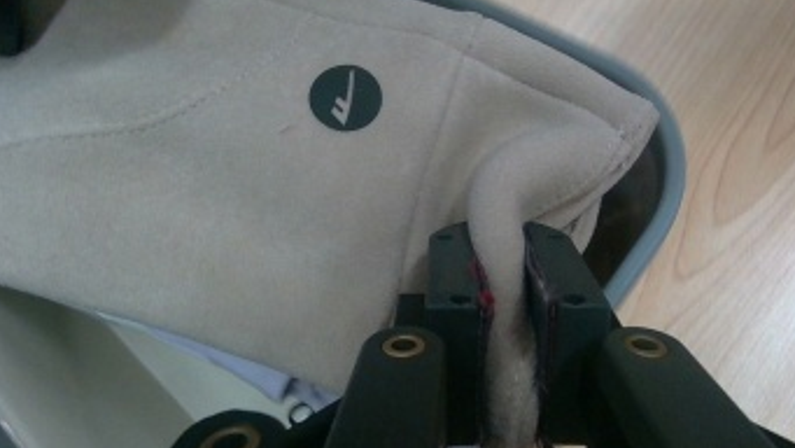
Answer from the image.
The round dark logo appears at a camera distance of five inches.
